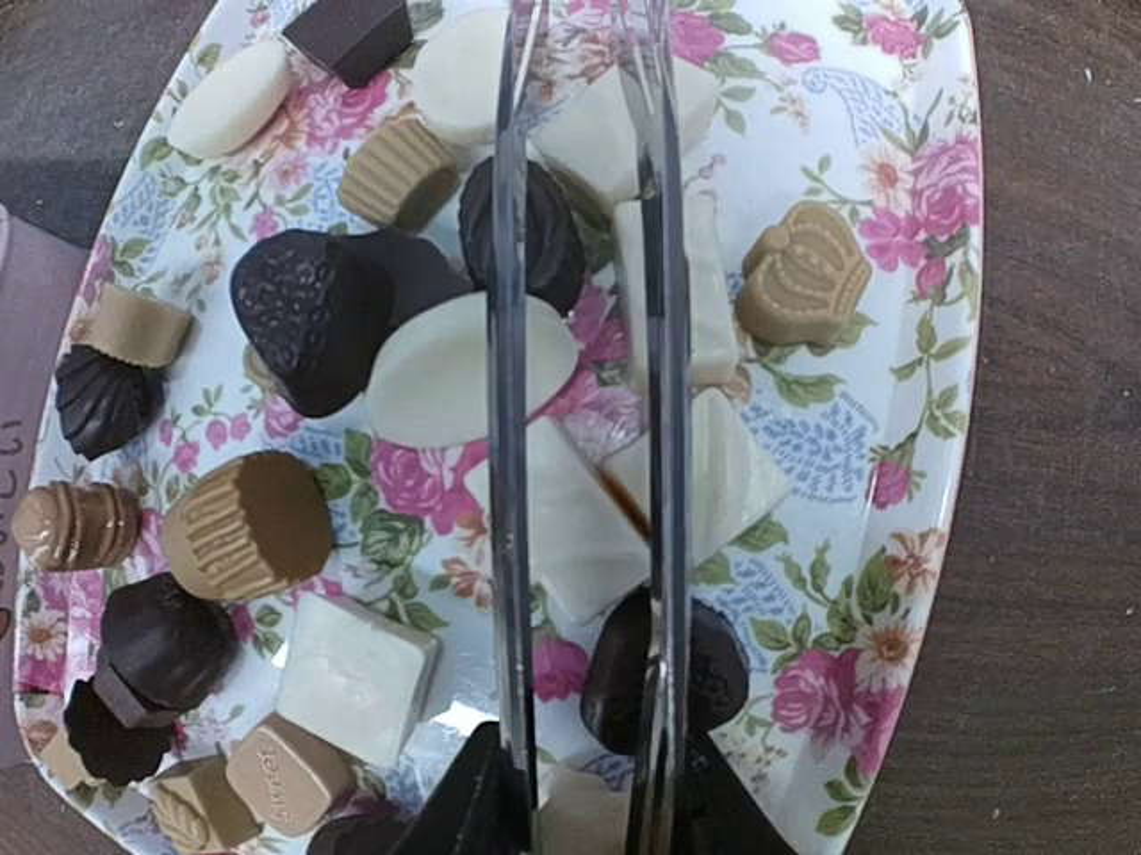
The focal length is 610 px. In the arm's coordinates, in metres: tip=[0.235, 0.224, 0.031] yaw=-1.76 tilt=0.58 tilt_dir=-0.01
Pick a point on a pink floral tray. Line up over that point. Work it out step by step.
Pink floral tray: at (849, 98)
Spot straight below the gripper: (593, 733)
Error right in the image ~ 0.065 m
Error up in the image ~ 0.135 m
Image right, in the arm's axes = (cos(yaw), sin(yaw)) = (cos(-1.76), sin(-1.76)) = (-0.188, -0.982)
Image up, in the arm's axes = (-sin(yaw), cos(yaw)) = (0.982, -0.188)
Move = error right * image right + error up * image up = 0.065 * (-0.188, -0.982) + 0.135 * (0.982, -0.188) = (0.120, -0.089) m
New position = tip + move = (0.235, 0.224) + (0.120, -0.089) = (0.355, 0.135) m
Distance to move = sqrt(0.120**2 + (-0.089)**2) = 0.149 m
Lined up already (within 0.02 m)? 0.149 >= 0.02, so no
